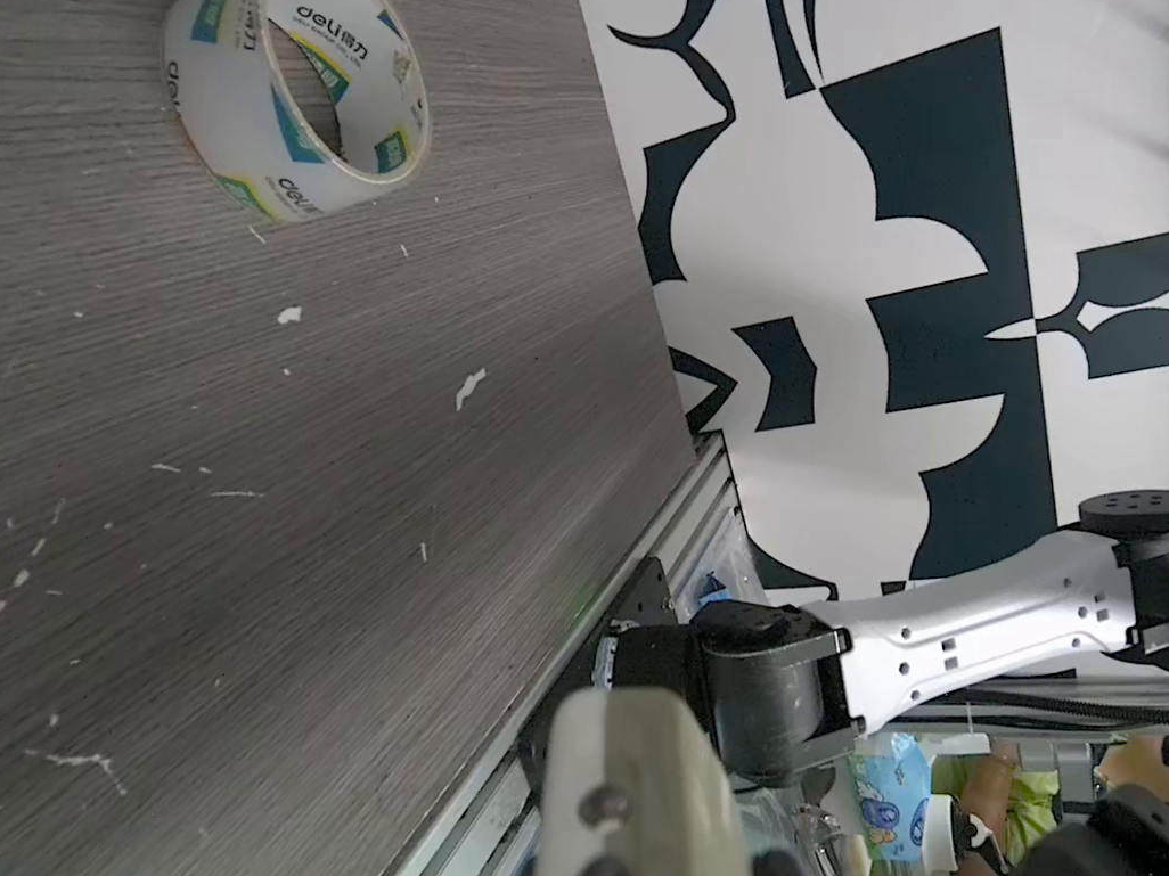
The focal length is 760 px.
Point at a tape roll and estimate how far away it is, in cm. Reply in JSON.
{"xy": [219, 92], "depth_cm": 26.3}
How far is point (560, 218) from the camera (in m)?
0.522
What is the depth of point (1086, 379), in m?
0.627
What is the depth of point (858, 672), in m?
0.405
